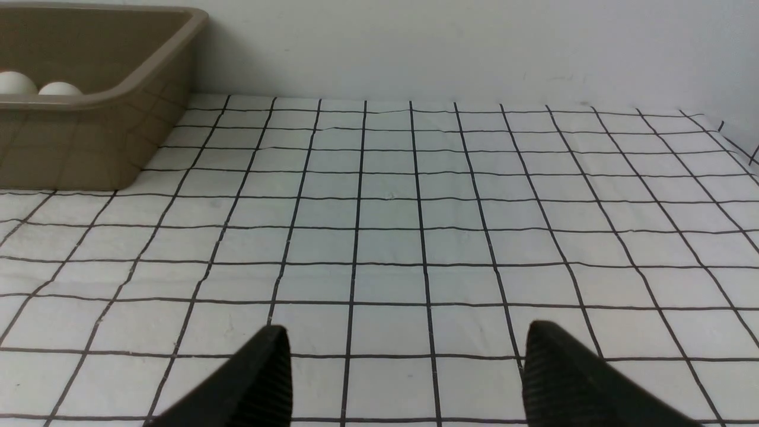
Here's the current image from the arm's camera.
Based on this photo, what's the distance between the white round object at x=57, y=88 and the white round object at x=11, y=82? 2.3 inches
